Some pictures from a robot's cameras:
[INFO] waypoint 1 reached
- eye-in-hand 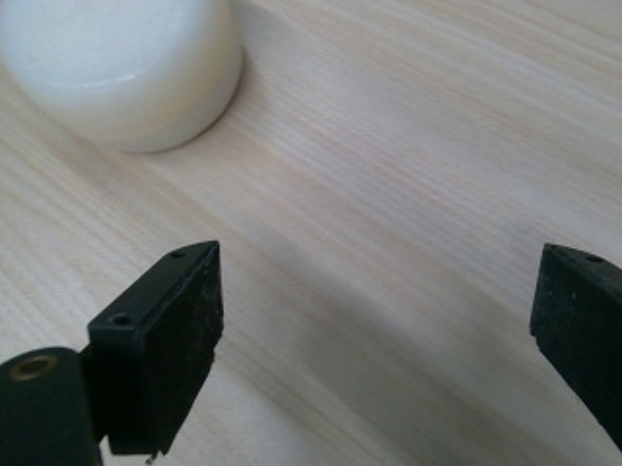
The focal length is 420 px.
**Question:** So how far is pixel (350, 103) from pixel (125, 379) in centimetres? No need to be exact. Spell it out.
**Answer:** eleven centimetres

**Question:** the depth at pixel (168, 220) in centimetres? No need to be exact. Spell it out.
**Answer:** fourteen centimetres

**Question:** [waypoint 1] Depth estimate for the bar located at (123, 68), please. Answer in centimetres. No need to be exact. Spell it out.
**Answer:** eleven centimetres

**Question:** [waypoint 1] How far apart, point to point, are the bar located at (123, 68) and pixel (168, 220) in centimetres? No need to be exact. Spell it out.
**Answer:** five centimetres

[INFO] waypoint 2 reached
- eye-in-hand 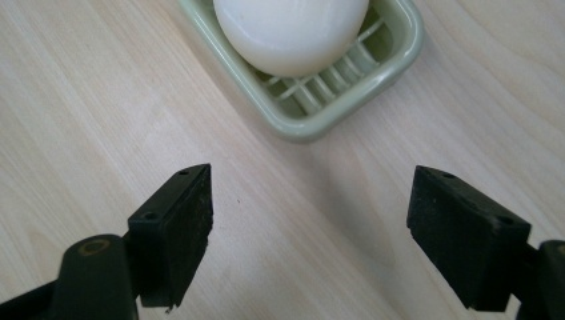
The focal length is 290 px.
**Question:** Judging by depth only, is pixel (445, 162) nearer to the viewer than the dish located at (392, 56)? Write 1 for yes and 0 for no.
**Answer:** 0

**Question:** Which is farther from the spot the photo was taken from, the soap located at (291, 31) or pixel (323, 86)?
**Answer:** pixel (323, 86)

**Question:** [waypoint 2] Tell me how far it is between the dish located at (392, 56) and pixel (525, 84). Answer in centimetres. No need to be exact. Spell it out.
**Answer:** eight centimetres

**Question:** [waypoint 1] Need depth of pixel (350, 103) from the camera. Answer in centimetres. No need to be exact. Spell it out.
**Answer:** fourteen centimetres

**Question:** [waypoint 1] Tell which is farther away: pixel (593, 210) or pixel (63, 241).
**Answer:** pixel (63, 241)

